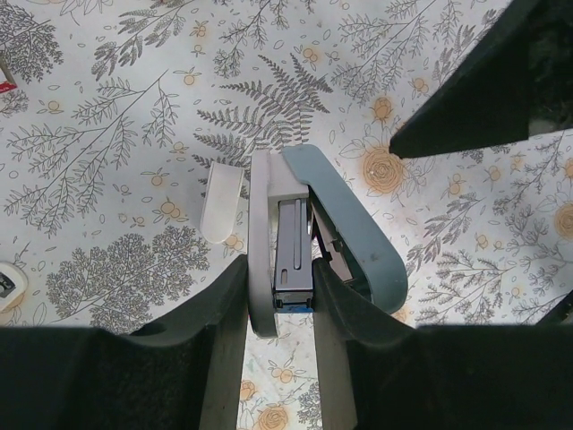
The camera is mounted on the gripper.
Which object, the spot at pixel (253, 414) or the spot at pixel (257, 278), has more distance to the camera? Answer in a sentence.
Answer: It would be the spot at pixel (253, 414).
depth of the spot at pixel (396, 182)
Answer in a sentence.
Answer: That's 32.8 centimeters.
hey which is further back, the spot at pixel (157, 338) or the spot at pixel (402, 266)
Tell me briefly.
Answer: The spot at pixel (402, 266), by depth.
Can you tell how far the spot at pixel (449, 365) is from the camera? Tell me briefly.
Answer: 3.2 centimeters from the camera.
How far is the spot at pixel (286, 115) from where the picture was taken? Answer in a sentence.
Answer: The spot at pixel (286, 115) sits about 30.6 centimeters away.
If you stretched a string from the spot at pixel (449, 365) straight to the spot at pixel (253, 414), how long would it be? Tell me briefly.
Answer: Somewhere around 33.1 centimeters.
